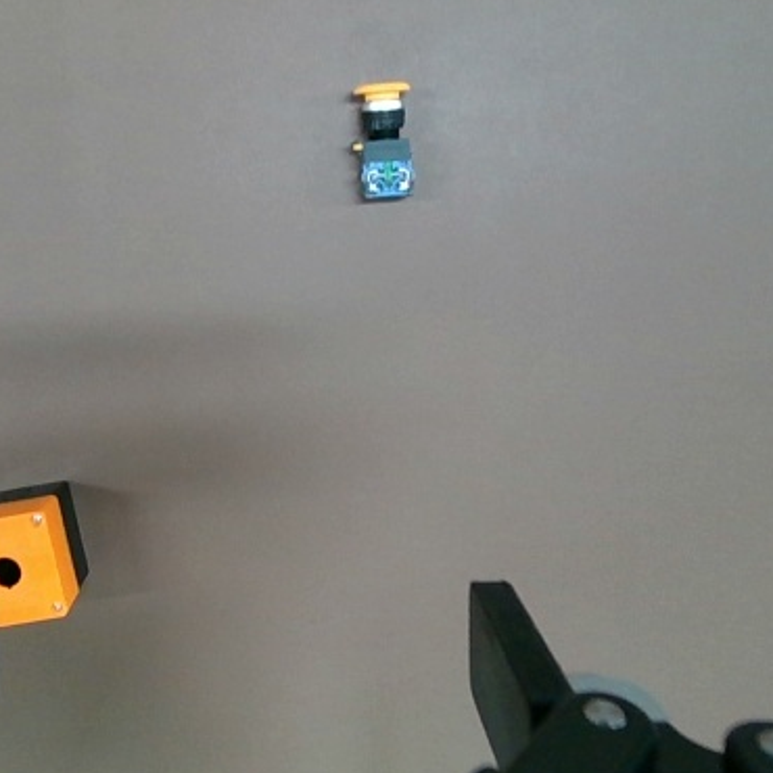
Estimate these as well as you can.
Q1. camera to the orange box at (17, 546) distance pls
1: 29.2 cm
2: 54.7 cm
A1. 2: 54.7 cm

Q2. The orange box, left or right of the fingertips, and how much?
1: 16.7 cm left
2: 16.7 cm right
A2. 1: 16.7 cm left

